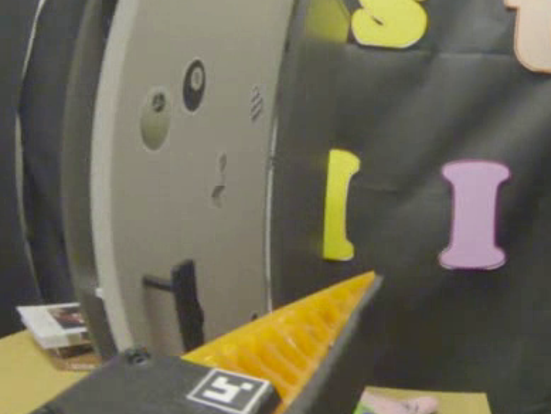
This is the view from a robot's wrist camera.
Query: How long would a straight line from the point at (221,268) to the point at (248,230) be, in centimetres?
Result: approx 9 cm
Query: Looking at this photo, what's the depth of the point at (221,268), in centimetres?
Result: It's roughly 50 cm from the lens.
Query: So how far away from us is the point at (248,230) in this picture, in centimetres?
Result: I'd estimate 57 cm.
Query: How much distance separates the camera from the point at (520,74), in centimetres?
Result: Its depth is about 96 cm.
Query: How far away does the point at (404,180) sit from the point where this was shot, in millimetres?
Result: That's 1074 mm.
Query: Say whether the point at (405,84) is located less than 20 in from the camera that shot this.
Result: No.
